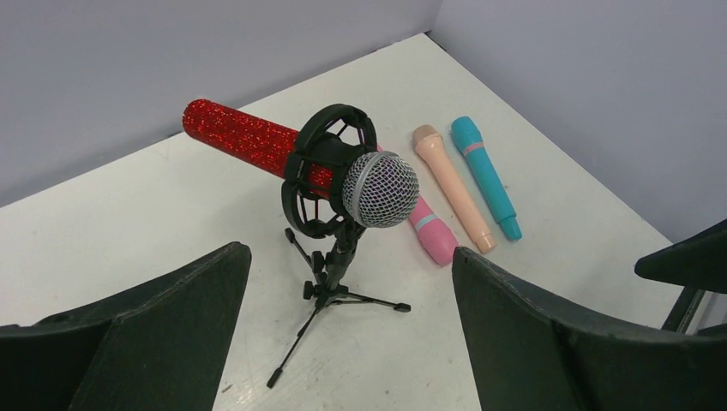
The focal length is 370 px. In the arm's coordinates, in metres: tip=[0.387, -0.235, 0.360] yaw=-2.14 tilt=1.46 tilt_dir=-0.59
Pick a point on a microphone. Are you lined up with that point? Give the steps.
Microphone: at (257, 137)
Spot straight below the gripper: (296, 379)
Offset right in the image ≈ -0.059 m
Offset up in the image ≈ 0.139 m
Image right, in the arm's axes = (cos(yaw), sin(yaw)) = (cos(-2.14), sin(-2.14)) = (-0.539, -0.842)
Image up, in the arm's axes = (-sin(yaw), cos(yaw)) = (0.842, -0.539)
Move = offset right · image right + offset up · image up = -0.059 · (-0.539, -0.842) + 0.139 · (0.842, -0.539) = (0.149, -0.025) m
New position = tip + move = (0.387, -0.235) + (0.149, -0.025) = (0.536, -0.260) m
Distance to move = √(0.149² + (-0.025)²) = 0.151 m
Lined up (within 0.02 m)? 0.151 ≥ 0.02, so no
